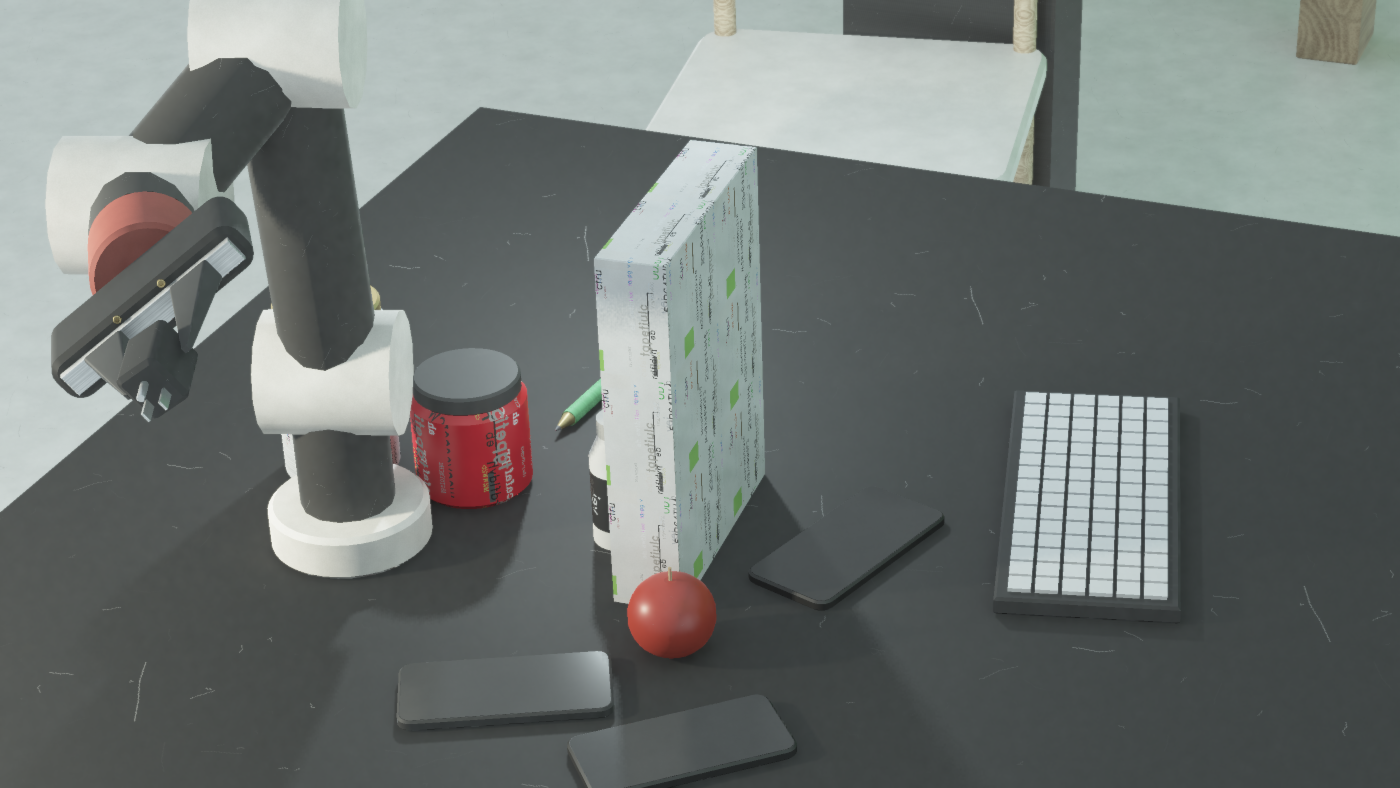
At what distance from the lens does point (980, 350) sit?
7.471 feet

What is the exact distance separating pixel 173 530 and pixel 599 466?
0.337 m

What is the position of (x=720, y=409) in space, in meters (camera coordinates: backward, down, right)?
(-1.980, 0.011, 0.015)

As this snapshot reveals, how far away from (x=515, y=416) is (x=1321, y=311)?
2.344 feet

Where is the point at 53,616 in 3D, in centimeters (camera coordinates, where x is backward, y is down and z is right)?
(-197.7, 16.0, -46.5)

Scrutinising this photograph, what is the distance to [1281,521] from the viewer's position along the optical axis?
2.032 meters

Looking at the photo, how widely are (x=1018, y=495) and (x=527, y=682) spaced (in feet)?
1.352

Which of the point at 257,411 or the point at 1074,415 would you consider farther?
the point at 1074,415

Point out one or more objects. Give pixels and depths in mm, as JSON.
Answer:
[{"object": "plug", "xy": [156, 370], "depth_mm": 1518}, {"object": "phone", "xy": [846, 548], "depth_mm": 2005}]

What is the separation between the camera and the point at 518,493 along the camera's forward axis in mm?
2095

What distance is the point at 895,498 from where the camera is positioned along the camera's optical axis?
206.3cm

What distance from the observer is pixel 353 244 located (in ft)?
6.227

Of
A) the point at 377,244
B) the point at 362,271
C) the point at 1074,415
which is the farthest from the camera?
the point at 377,244

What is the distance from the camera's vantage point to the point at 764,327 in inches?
91.54

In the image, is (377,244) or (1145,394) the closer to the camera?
(1145,394)

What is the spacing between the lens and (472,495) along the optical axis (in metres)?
2.073

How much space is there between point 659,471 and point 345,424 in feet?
0.769

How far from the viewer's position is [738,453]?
2.039m
